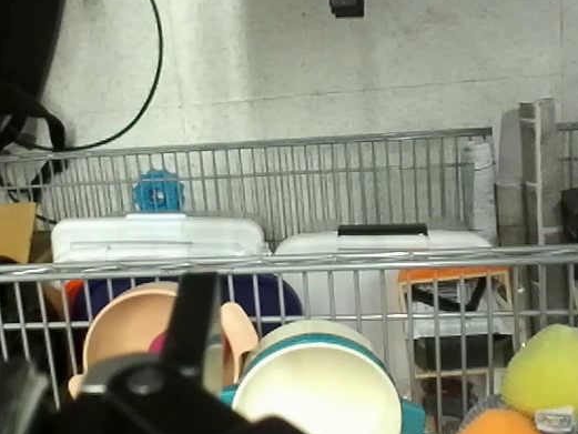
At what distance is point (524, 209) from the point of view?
3.693 ft

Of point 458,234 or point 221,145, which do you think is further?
point 221,145

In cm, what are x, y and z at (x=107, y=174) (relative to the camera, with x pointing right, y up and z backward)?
(-30.5, 7.1, -136.8)

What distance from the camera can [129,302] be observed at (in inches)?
24.21

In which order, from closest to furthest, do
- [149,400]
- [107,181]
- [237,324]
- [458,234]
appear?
[149,400], [237,324], [458,234], [107,181]

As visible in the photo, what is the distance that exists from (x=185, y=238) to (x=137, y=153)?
0.305 metres

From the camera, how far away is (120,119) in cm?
137.5

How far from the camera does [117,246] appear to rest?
3.588ft

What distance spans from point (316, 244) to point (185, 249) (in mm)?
175

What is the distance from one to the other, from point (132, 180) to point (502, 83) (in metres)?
0.618

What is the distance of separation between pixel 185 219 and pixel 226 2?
39.4 cm

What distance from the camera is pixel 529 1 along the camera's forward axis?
1.232 m

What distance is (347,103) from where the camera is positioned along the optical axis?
51.30 inches

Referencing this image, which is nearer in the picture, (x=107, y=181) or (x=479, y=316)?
(x=479, y=316)

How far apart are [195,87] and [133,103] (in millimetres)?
113

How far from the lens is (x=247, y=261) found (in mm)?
669

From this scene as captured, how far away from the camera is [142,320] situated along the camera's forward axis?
0.634 meters

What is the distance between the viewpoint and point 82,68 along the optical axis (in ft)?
4.470

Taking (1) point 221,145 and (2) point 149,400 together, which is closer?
(2) point 149,400

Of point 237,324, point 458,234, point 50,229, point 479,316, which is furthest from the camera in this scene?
point 50,229

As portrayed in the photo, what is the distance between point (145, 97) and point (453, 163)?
0.517 meters

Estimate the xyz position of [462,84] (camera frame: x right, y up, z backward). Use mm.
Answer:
(271, 207, -1271)

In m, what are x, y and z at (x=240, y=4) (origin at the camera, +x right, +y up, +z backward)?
(-0.077, 0.337, -1.292)
